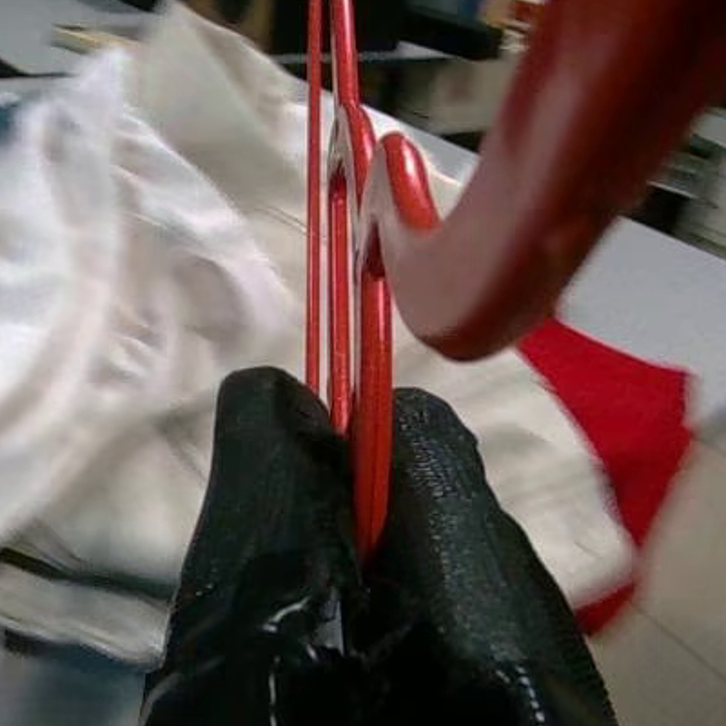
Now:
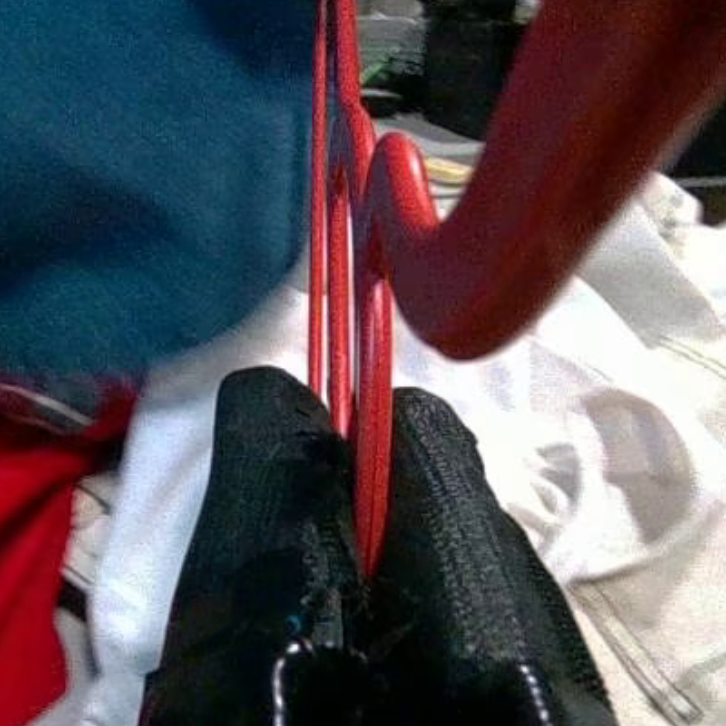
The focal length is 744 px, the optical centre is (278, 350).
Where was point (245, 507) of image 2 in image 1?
on the gripper
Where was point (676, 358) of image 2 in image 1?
[268, 219]
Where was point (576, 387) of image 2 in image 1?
[165, 251]
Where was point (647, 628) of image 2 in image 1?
hidden
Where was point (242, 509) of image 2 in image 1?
on the gripper
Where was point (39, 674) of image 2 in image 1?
out of view
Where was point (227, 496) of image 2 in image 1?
on the gripper
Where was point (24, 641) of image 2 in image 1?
out of view
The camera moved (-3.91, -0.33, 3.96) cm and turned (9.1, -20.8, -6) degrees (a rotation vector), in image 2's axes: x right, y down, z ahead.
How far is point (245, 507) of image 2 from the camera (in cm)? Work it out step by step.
Same point in image 1: it moves with the camera, so can't triangulate
Estimated depth: about 6.6 cm
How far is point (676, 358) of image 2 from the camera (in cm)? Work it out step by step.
Same point in image 1: (268, 219)
Lens distortion: small
With the camera's turn undone = (268, 219) rotated by (-9.1, 20.8, 6) degrees = (556, 349)
Parallax in x = 556 - 676 = -120 px
Pixels from centre = 556 - 278 = 278 px
Depth = (focal length * move right - pixels from centre * move ahead) / parallax = (744 * (-3.91) - 278 * 3.96) / (-120) = (-2909.04 - 1100.88) / (-120) = -4009.92 / (-120) = 33.4 cm
